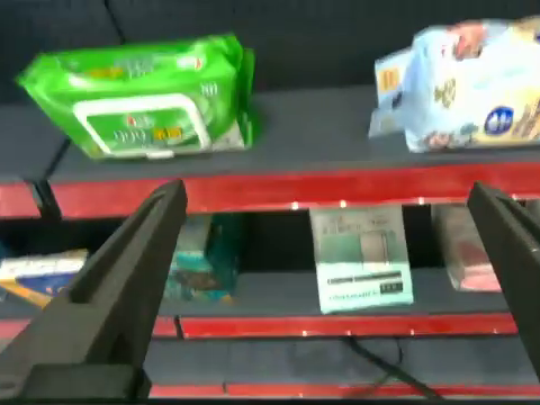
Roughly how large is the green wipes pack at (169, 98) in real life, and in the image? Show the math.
True size ≈ 19.1 cm
Endpoints: (45, 111), (250, 90)
Size in pixels = √((250 − 45)² + (111 − 90)²) = 206 px
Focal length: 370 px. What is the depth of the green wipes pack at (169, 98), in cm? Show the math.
Distance = focal length × true size ÷ size in pixels = 370 × 19.1 ÷ 206 = 34.3 cm
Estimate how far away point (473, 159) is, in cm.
36.6
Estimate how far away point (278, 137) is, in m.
0.41
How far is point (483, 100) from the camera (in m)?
0.32
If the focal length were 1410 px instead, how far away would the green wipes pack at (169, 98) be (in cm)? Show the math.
Distance = focal length × true size ÷ size in pixels = 1410 × 19.1 ÷ 206 = 130.7 cm
